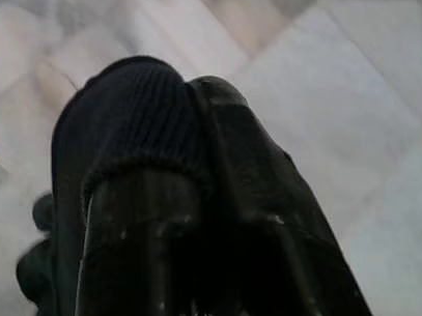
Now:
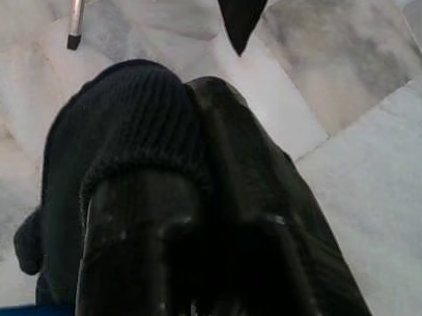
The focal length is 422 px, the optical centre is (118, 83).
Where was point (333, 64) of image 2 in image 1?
out of view
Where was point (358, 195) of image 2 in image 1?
[280, 108]
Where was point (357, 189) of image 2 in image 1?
[279, 102]
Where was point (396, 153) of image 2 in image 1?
[311, 66]
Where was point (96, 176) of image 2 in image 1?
on the gripper
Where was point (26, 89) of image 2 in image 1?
out of view
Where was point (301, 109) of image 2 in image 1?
[221, 37]
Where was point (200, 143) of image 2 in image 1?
on the gripper
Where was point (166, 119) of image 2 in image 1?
on the gripper
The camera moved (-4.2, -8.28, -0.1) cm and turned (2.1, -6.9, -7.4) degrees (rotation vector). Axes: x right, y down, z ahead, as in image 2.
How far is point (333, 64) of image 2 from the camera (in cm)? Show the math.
In image 1: out of view, so can't triangulate
Estimated depth ≈ 91.1 cm
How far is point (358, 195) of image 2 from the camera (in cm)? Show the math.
In image 1: (280, 108)
Lens distortion: small
Without the rotation = (280, 108) rotated by (-2.1, 6.9, 7.4) degrees = (336, 151)
Parallax in y = 151 − 195 = -44 px
Pixels from centre = 151 − 83 = 68 px
Depth = (focal length × move down − pixels from centre × move ahead) ÷ parallax = (422 × (-8.28) − 68 × (-0.1)) ÷ (-44) = (-3494.16 − (-6.8)) ÷ (-44) = -3487.36 ÷ (-44) = 79.3 cm
